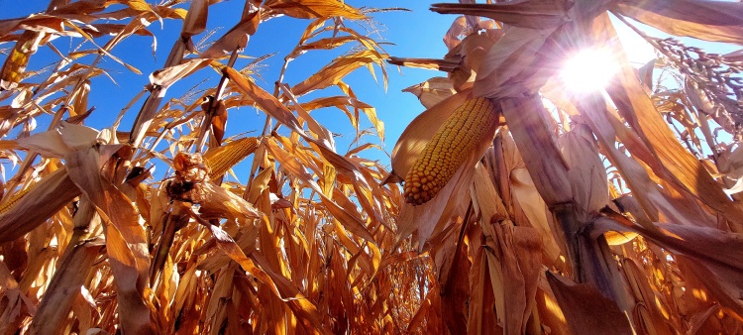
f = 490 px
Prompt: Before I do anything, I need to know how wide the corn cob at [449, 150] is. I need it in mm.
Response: 48 millimetres

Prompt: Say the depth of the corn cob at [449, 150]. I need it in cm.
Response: 58.2 centimetres

